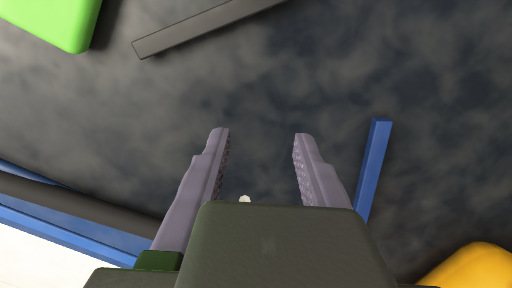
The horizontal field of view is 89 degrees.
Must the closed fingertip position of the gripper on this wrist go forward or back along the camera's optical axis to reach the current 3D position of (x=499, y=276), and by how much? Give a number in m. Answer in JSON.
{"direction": "forward", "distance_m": 0.141}

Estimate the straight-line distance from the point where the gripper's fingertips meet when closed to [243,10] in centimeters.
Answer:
13.7

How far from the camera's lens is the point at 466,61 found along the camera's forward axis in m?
0.27

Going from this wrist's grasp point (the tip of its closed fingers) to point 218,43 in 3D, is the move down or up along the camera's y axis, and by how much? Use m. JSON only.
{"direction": "up", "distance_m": 0.099}

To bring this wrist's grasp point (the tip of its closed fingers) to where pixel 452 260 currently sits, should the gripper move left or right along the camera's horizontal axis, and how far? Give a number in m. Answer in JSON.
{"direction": "right", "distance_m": 0.260}

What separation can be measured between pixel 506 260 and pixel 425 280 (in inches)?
3.88

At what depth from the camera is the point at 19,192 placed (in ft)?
1.01

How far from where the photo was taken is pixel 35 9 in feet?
0.75

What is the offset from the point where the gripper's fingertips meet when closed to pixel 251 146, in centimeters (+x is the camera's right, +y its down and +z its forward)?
(-0.9, 0.4, 14.1)

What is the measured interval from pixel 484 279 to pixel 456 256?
3.8 cm

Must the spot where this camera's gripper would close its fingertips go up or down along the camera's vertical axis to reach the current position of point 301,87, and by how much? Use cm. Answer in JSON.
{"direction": "up", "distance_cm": 5.9}

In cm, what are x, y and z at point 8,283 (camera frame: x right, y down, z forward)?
(-149.9, 84.5, 159.6)

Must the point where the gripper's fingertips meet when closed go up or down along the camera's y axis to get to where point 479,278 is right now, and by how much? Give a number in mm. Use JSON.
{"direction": "down", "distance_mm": 164}

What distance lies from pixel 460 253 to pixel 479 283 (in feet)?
0.13

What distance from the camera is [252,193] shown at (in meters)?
0.34

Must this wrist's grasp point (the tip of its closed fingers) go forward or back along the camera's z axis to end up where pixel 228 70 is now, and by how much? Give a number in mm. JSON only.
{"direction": "forward", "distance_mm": 104}

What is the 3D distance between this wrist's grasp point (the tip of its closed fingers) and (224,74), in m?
0.13

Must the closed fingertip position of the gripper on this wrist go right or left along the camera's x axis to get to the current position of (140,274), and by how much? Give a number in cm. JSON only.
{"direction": "left", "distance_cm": 2.9}

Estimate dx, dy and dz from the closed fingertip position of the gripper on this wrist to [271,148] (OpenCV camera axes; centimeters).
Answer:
(1.5, 0.6, 14.2)

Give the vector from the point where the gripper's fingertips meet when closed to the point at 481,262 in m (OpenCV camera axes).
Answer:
(0.273, 0.147, 0.155)
